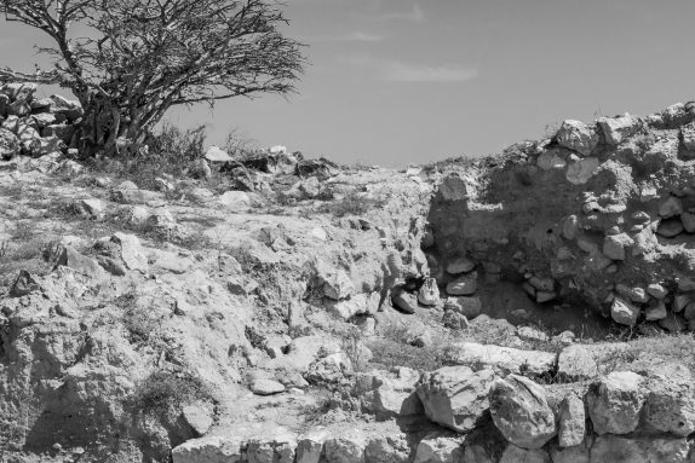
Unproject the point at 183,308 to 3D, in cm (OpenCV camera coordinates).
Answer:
(-126, 59, 733)

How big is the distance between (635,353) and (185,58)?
28.7ft

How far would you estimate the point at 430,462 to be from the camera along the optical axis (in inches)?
230

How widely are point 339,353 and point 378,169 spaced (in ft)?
20.2

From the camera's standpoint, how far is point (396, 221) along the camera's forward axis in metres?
10.8

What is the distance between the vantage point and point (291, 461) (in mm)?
6070

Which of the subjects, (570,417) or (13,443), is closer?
(570,417)

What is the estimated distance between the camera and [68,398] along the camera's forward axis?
6.75m

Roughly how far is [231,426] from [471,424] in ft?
5.66

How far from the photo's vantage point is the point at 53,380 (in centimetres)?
680

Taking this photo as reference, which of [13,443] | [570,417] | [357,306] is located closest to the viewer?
[570,417]

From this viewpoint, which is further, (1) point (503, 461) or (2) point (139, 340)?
(2) point (139, 340)

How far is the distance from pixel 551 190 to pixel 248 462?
6105 mm

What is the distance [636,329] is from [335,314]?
12.4ft

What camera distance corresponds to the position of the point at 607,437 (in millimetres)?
5597

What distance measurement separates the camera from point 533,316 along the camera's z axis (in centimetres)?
1106

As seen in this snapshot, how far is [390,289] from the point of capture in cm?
1051

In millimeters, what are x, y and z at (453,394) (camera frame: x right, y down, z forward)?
(653, 1002, 5875)

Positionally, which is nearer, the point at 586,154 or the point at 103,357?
the point at 103,357

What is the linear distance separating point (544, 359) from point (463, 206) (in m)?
4.50

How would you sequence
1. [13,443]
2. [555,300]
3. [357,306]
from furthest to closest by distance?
1. [555,300]
2. [357,306]
3. [13,443]

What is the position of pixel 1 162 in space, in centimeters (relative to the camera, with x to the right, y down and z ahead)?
(-450, -90, 1232)

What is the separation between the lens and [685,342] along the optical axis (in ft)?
29.3
